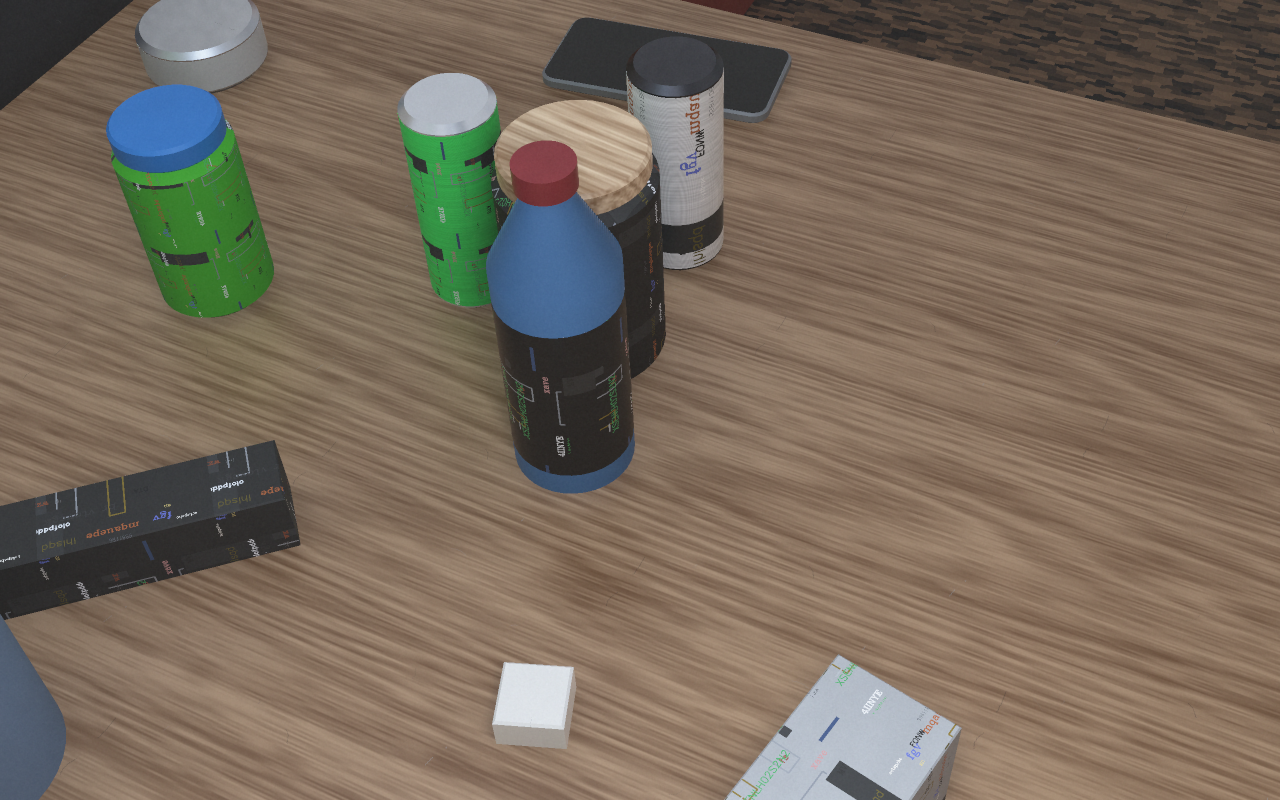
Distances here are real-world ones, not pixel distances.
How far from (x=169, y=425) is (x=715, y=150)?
1.112 ft

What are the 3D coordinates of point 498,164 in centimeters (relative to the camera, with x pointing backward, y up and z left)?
(-75.5, 11.8, 7.1)

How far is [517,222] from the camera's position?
683 mm

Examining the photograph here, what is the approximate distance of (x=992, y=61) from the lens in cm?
217.6

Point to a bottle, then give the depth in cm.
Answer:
[561, 328], 70.1 cm

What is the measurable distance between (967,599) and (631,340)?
0.732 feet

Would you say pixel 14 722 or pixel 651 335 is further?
pixel 651 335

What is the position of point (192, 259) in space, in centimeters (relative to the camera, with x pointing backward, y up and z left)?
(-84.9, 7.9, 25.1)

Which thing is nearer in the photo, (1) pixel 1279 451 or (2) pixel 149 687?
(2) pixel 149 687

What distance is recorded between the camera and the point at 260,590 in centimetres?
75.9

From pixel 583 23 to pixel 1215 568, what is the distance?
57.1 cm

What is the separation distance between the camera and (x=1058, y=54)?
2.181 meters

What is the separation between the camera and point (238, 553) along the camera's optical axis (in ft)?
2.514

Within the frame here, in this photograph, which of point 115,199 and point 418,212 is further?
point 115,199

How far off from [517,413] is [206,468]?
0.159 metres

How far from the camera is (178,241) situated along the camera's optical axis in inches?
33.01

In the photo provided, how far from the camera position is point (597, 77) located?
1020mm

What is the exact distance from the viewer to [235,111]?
1024 mm
